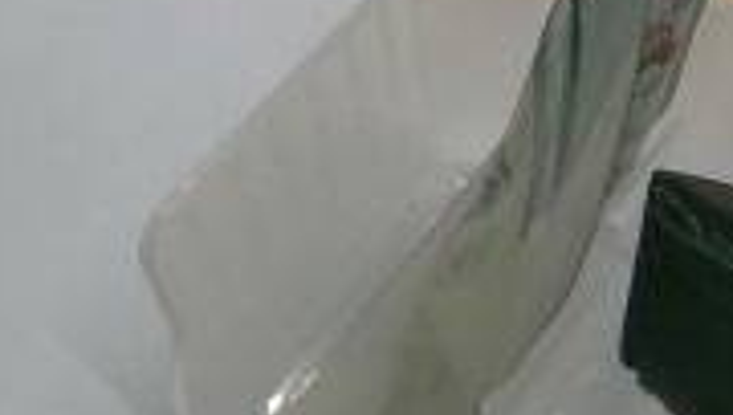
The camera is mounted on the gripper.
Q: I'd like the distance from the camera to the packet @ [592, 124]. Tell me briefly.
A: I'd say 14.3 centimetres.
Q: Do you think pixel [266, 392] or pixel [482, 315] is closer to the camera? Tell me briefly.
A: pixel [482, 315]
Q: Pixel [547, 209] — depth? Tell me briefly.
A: Looks like 14.4 centimetres.
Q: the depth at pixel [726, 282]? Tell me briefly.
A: Pixel [726, 282] sits about 8.4 centimetres away.
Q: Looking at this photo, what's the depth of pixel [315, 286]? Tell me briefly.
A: About 26.1 centimetres from the camera.
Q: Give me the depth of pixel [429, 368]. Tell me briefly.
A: Pixel [429, 368] sits about 15.0 centimetres away.
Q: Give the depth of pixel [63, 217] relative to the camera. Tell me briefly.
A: Roughly 29.9 centimetres from the viewpoint.
